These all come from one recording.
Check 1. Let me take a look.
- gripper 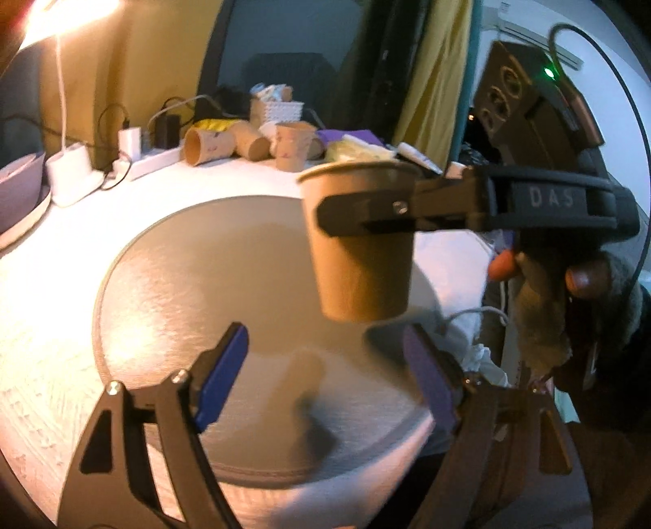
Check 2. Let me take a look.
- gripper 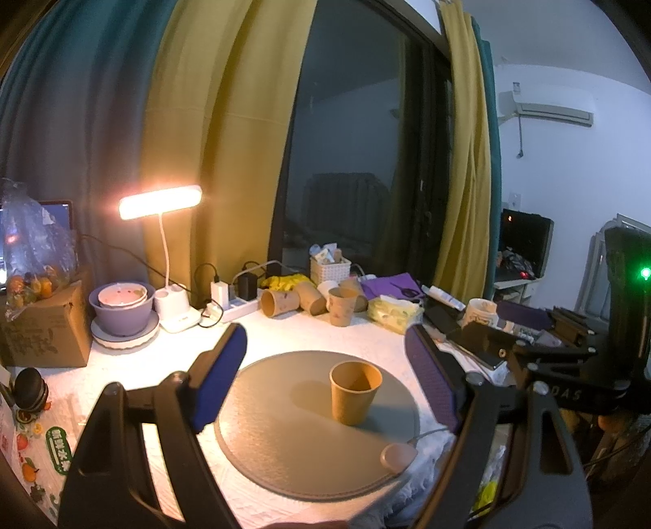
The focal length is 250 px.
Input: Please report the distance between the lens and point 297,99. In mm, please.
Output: 675mm
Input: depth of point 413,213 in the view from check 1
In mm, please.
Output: 84mm
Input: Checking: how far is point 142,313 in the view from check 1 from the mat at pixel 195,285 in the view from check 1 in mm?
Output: 51mm
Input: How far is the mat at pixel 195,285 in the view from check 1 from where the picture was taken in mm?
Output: 181mm
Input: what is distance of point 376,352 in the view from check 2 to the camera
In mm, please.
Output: 498mm
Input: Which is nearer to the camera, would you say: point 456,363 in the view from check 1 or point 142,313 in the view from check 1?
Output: Point 456,363 in the view from check 1
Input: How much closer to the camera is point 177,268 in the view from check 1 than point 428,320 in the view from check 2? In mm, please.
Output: 421mm
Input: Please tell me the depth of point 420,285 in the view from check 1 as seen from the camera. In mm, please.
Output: 243mm
